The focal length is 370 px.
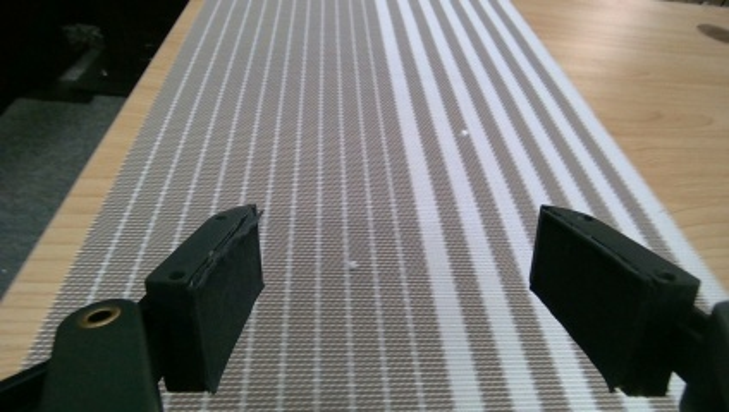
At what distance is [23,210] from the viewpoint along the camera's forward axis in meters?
0.897

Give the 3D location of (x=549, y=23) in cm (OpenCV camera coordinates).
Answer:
(18.8, -18.4, 37.2)

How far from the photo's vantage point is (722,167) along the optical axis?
0.249 meters

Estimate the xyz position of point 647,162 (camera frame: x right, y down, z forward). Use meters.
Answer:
(0.187, -0.028, 0.242)

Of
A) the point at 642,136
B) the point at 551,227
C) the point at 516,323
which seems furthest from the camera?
the point at 642,136

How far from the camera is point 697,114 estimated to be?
0.955 ft

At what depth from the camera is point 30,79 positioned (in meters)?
1.121

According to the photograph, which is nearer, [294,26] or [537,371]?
[537,371]

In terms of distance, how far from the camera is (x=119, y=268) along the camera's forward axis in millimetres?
157

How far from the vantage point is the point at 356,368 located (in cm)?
14.2

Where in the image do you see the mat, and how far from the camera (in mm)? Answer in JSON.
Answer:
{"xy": [379, 163], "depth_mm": 212}

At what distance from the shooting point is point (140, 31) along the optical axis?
1183 millimetres

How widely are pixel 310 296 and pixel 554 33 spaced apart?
353 mm

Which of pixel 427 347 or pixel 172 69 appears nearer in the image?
pixel 427 347

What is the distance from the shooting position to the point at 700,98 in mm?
307

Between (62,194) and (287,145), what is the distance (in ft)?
3.356

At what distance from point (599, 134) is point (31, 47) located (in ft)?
4.894

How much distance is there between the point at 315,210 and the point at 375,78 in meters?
0.128
